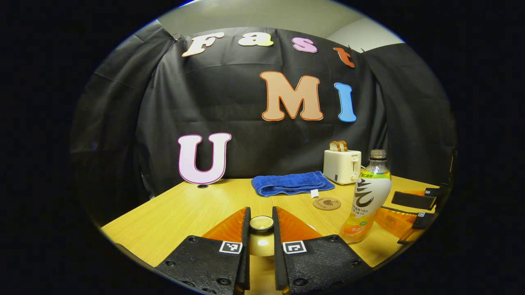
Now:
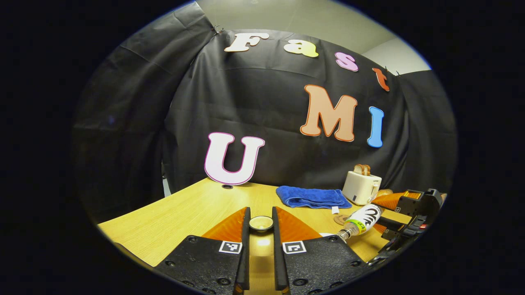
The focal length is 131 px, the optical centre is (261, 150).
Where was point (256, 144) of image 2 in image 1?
[224, 139]
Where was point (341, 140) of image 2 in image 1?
[309, 120]
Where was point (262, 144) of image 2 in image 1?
[229, 139]
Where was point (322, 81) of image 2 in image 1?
[279, 66]
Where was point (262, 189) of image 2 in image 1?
[237, 184]
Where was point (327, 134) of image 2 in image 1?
[292, 116]
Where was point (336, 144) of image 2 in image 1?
[304, 125]
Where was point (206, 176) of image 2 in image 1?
[182, 179]
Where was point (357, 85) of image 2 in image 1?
[317, 65]
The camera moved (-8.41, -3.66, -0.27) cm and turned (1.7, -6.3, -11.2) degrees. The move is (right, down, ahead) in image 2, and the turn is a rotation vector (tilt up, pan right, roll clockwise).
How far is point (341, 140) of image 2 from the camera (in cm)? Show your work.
Match in image 1: (309, 120)
Lens distortion: too large to triangulate
Depth ~ 60.9 cm
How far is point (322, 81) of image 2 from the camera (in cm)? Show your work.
Match in image 1: (279, 66)
Lens distortion: too large to triangulate
Depth ~ 60.9 cm
